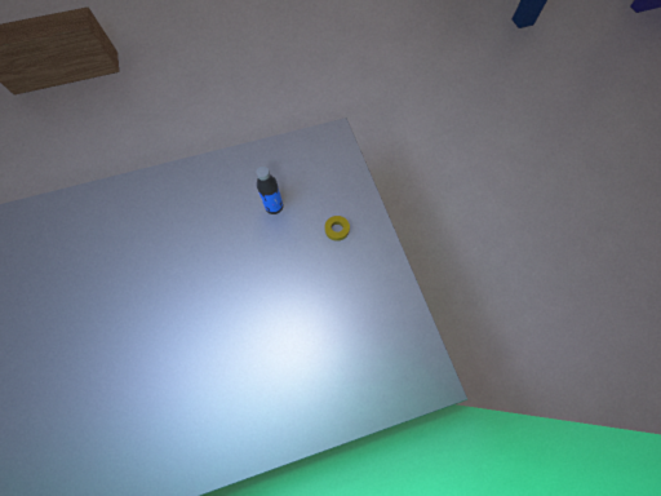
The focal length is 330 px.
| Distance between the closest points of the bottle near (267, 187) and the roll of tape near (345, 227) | 0.132 m |
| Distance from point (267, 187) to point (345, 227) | 0.227 m |
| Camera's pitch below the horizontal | 67 deg |
